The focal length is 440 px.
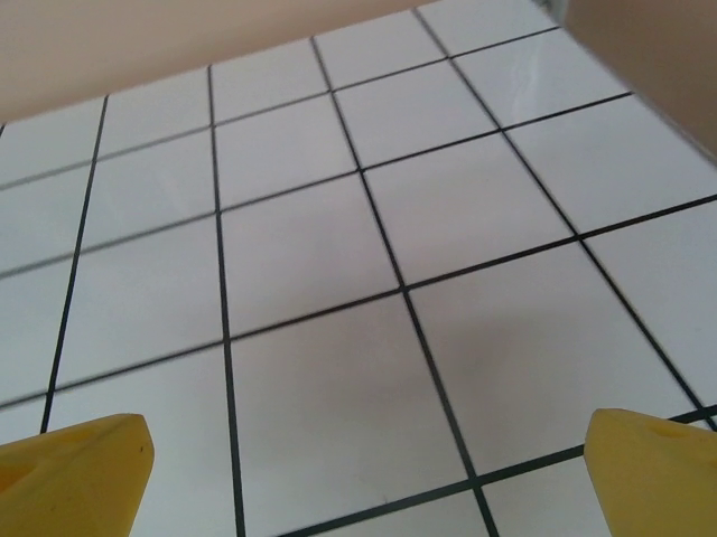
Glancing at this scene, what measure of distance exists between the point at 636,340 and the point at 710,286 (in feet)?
0.163

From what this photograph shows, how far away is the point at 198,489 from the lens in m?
0.197

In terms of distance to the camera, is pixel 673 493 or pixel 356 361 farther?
pixel 356 361

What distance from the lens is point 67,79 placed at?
0.406 metres

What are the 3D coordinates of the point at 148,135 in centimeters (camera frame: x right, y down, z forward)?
(-17.3, -11.3, 36.2)

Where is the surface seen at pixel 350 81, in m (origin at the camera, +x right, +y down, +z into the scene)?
(-0.007, -0.158, 0.362)

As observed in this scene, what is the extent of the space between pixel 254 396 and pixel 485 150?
20.9cm

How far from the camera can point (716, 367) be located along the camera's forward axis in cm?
19.2

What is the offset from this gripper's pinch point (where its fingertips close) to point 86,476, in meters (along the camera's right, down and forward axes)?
(-0.048, 0.000, -0.020)

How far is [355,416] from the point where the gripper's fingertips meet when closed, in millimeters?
116

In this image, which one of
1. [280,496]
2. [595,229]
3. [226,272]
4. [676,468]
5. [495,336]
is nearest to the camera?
[676,468]

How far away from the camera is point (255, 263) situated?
10.50 inches

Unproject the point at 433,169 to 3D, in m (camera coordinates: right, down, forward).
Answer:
(0.049, -0.068, 0.289)

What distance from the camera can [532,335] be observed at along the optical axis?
0.214 m

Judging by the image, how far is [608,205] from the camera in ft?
0.821

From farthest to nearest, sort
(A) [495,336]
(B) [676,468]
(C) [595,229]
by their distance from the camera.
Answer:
(C) [595,229], (A) [495,336], (B) [676,468]

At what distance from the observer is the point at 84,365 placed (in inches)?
9.62

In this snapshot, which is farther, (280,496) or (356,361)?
(356,361)

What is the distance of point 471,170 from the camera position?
283 millimetres

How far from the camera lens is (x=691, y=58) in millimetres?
309

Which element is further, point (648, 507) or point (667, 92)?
point (667, 92)

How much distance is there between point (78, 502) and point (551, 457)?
0.565 feet

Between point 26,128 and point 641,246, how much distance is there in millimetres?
498

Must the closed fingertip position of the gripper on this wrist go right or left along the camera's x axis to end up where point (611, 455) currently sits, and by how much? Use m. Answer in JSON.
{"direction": "right", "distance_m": 0.047}

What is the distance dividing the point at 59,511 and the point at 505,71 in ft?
1.205

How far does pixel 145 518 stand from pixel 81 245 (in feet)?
0.629

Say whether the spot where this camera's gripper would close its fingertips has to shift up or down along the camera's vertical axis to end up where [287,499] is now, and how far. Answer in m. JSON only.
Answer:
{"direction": "down", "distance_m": 0.063}
